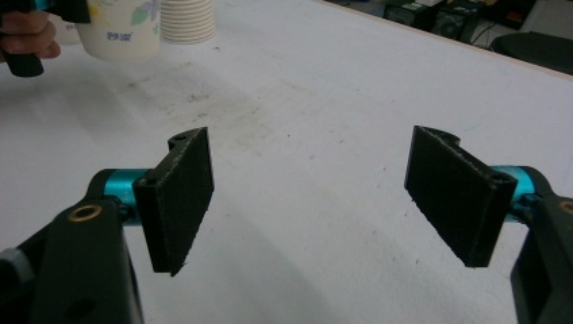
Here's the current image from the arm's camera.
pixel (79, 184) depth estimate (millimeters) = 206
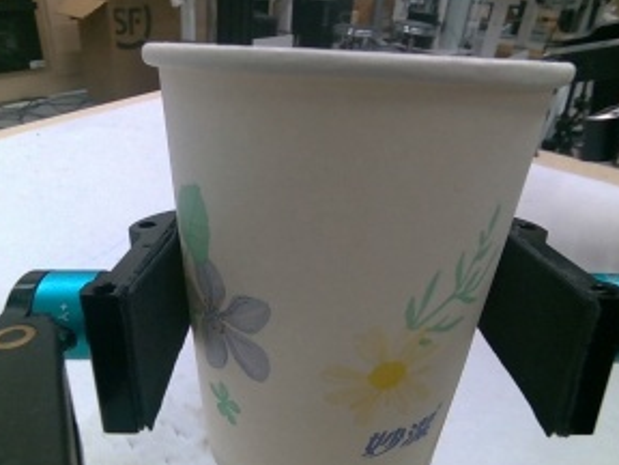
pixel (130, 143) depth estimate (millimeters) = 404
